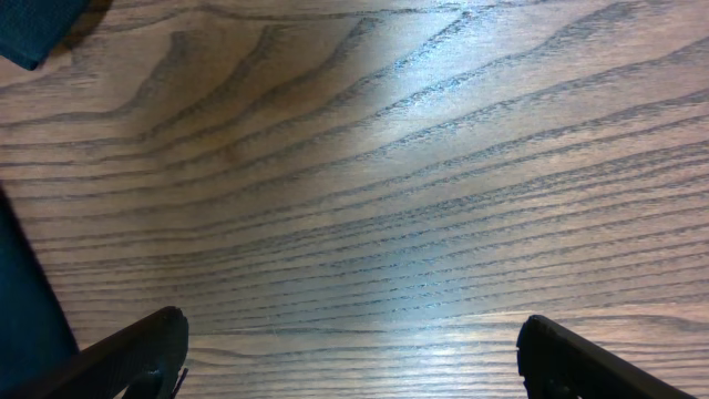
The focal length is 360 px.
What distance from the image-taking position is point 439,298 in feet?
0.502

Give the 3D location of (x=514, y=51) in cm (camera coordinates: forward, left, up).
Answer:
(12.0, -5.3, 5.0)

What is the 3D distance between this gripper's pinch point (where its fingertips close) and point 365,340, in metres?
0.071

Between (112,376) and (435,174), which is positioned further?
(435,174)

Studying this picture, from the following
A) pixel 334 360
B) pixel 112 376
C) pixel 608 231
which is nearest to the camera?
pixel 112 376

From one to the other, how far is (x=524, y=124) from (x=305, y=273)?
10.1cm

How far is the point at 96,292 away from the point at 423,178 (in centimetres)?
14.3

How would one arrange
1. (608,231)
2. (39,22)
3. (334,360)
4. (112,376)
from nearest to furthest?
1. (112,376)
2. (39,22)
3. (608,231)
4. (334,360)

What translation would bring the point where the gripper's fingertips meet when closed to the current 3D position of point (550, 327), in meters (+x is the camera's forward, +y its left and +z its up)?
(-0.012, -0.046, 0.004)

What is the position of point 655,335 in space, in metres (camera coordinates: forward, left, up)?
(0.161, -0.135, -0.061)

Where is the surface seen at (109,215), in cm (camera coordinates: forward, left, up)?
(13.9, 9.6, -0.6)

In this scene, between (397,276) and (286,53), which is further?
(397,276)

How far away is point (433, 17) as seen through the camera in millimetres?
116

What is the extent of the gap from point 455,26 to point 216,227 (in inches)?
4.46

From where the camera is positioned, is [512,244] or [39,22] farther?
[512,244]

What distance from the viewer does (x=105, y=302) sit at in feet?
0.499

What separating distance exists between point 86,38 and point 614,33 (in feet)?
0.574

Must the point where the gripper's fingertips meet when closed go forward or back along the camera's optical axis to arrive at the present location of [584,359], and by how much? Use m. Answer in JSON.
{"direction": "back", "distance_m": 0.025}

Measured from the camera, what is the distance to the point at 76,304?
153 millimetres

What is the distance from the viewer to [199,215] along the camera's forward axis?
0.457 feet

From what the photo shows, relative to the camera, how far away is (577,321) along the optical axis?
0.158 meters

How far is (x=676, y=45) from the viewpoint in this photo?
120mm

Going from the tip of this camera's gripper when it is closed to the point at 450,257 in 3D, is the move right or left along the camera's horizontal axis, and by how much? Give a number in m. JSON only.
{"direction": "right", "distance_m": 0.039}

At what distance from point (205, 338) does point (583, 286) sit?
16.5 centimetres

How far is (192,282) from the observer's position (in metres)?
0.149

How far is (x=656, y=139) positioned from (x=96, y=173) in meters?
0.207

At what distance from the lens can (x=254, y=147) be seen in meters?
0.131
